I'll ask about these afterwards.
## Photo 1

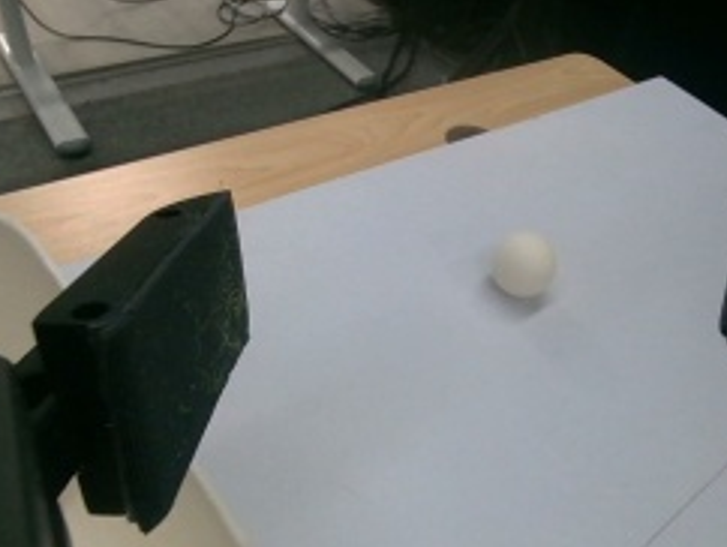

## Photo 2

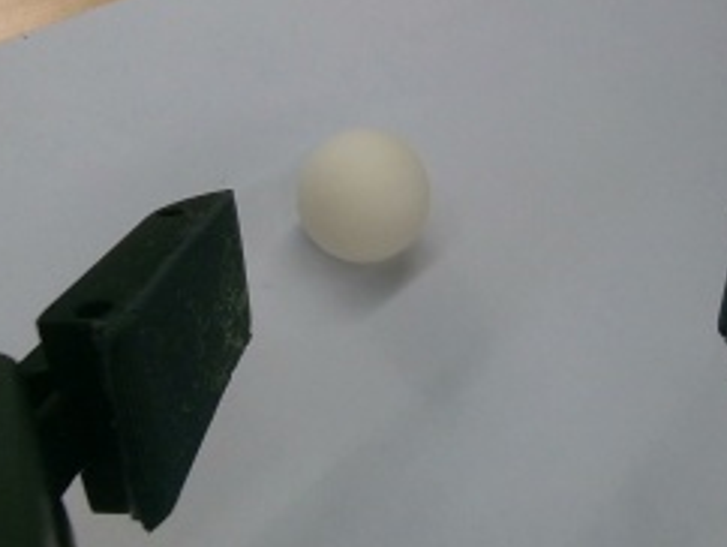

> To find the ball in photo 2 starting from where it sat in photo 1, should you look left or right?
Left.
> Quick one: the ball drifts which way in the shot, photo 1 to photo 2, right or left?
Left.
